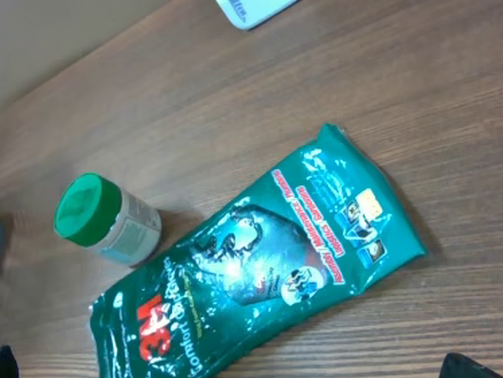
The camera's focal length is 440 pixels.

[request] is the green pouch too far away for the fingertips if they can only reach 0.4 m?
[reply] Nope.
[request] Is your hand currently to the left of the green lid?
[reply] Nope.
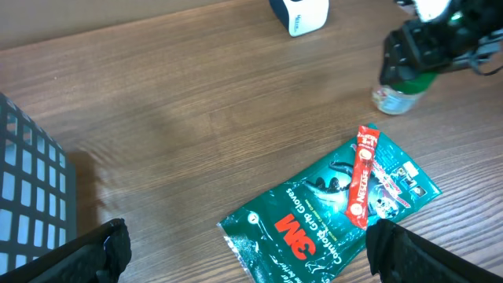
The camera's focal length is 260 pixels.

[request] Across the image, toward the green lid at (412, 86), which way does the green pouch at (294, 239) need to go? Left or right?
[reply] Right.
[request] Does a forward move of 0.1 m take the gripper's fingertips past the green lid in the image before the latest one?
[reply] Nope.
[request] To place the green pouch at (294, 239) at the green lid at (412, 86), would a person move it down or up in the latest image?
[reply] Up.
